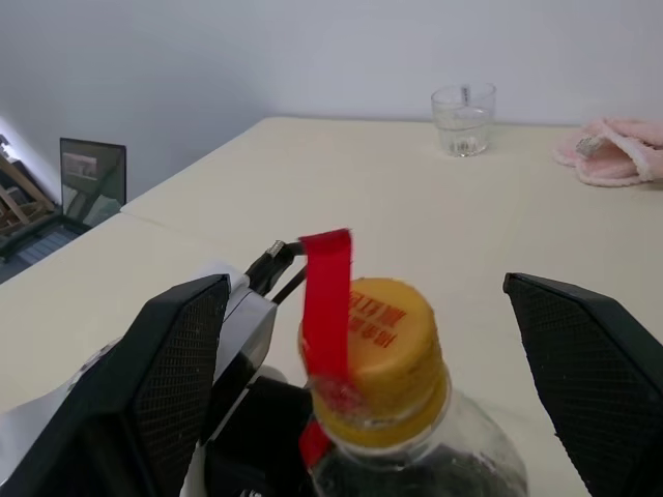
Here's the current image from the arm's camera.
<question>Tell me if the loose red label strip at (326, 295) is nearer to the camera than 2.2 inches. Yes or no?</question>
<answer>no</answer>
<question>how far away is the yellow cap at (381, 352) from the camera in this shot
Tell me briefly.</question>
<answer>Maybe 3.2 inches.</answer>
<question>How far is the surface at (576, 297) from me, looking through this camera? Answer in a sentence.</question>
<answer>The camera is 3.0 inches from the surface at (576, 297).</answer>
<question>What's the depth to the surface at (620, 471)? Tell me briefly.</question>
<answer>Roughly 2.5 inches.</answer>
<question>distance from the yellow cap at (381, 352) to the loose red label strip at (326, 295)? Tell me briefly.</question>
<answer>roughly 0.6 inches</answer>
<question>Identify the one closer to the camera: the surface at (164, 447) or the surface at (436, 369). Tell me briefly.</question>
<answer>Should be the surface at (164, 447).</answer>
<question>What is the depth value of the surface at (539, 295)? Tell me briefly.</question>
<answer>Somewhere near 3.5 inches.</answer>
